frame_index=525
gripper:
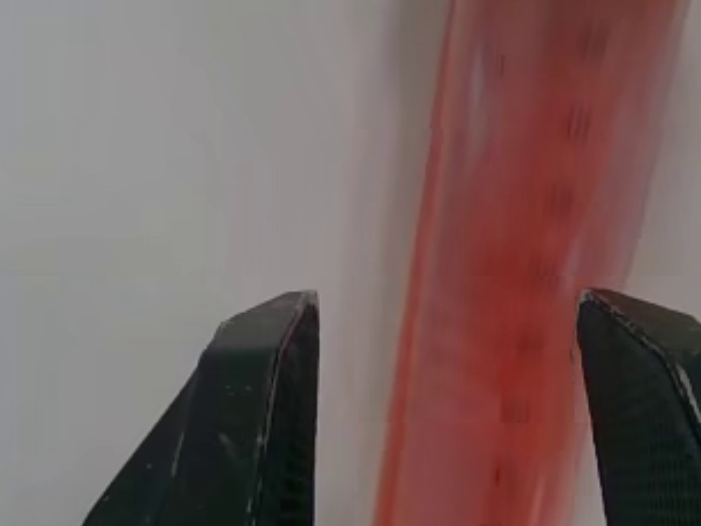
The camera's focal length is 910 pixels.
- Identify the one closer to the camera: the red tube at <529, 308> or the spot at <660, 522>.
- The spot at <660, 522>, I think.
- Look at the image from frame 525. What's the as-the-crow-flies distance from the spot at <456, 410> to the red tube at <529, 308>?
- Roughly 18 mm.
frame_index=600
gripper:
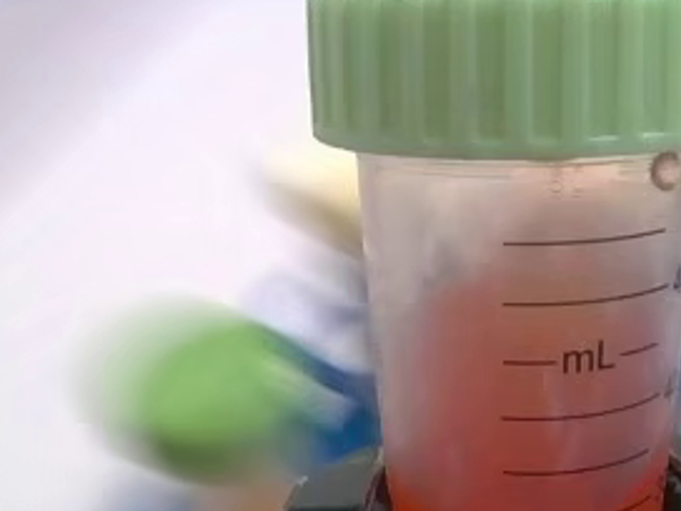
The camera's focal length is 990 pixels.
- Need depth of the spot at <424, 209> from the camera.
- The depth is 71 mm.
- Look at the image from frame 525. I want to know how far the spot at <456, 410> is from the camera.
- About 134 mm.
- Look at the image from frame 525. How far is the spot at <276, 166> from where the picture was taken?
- That's 132 mm.
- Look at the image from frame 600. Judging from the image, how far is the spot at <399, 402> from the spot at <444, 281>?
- About 13 mm.
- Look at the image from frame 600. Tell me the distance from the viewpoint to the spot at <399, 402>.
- Maybe 80 mm.
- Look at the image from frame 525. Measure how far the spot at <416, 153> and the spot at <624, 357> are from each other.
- 50 mm
